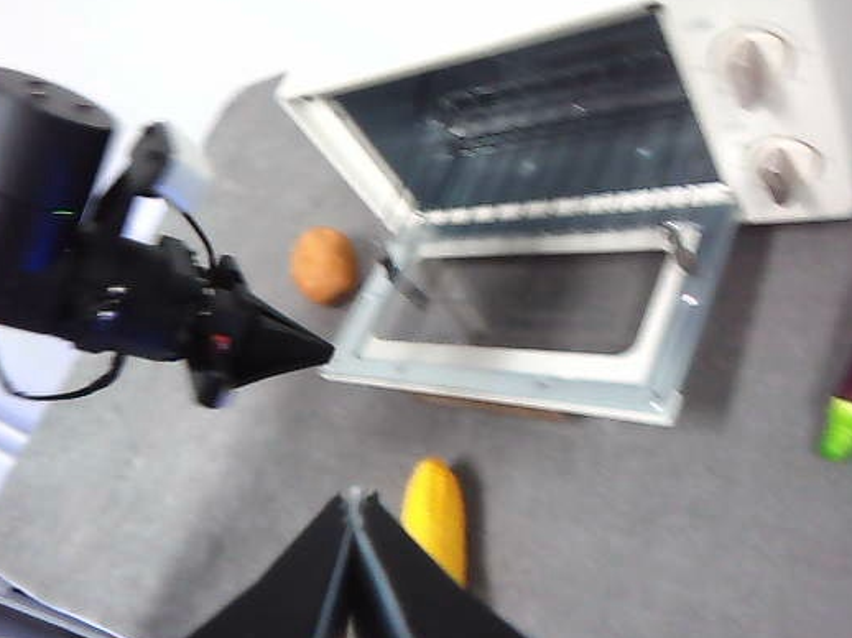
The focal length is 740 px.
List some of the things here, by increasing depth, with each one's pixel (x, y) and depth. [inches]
1. yellow toy corn: [433, 512]; 19.3 in
2. orange round toy: [324, 270]; 27.4 in

